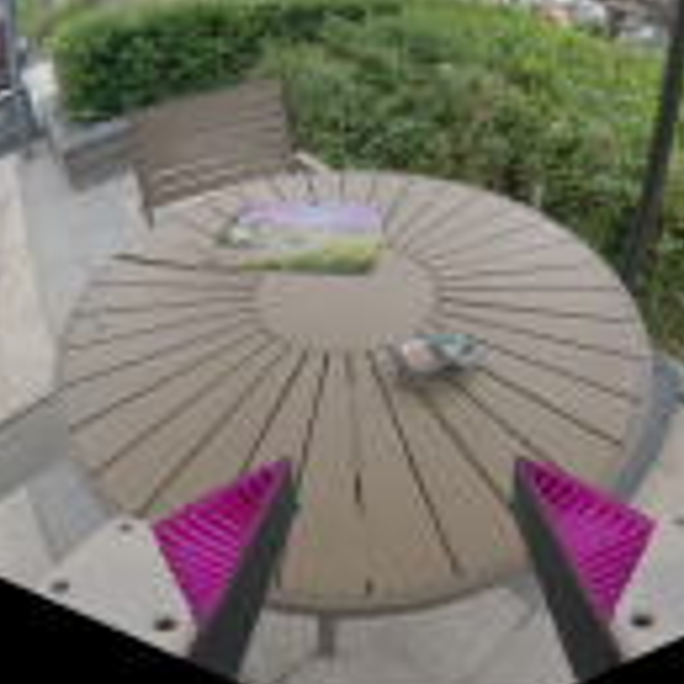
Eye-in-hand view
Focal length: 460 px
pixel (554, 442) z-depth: 436 mm
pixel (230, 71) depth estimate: 3380 mm
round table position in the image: (320, 363)
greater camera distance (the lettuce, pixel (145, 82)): can't see any lettuce
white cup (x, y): not found
